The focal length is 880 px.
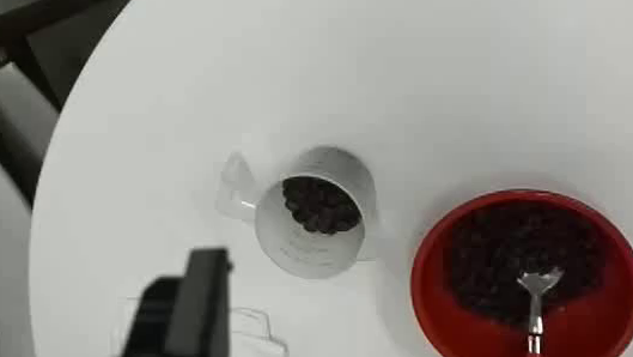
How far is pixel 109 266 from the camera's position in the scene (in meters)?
0.782

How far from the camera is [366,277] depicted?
72.9 cm

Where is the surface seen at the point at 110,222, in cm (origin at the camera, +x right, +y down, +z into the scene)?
(-18.1, 3.8, 76.7)

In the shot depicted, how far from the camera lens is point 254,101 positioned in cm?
69.6

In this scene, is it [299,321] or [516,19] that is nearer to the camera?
[516,19]

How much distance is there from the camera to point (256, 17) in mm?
671

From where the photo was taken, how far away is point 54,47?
1.578 m

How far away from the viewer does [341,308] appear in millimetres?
745

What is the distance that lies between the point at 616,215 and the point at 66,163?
0.453 m

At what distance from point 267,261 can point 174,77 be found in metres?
0.174

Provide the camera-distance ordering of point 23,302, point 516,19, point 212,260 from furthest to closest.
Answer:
point 23,302, point 516,19, point 212,260

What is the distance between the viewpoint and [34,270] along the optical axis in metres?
0.802

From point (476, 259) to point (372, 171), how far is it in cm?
10.8

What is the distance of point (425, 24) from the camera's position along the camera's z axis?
644 mm

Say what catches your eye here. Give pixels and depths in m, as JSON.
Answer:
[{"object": "bowl", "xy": [586, 337], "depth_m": 0.682}, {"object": "jug", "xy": [299, 244], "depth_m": 0.722}]

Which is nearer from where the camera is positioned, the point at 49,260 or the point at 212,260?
the point at 212,260

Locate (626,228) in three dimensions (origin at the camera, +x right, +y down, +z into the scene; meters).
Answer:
(0.233, 0.037, 0.666)

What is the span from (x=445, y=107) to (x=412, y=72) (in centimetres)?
3.7
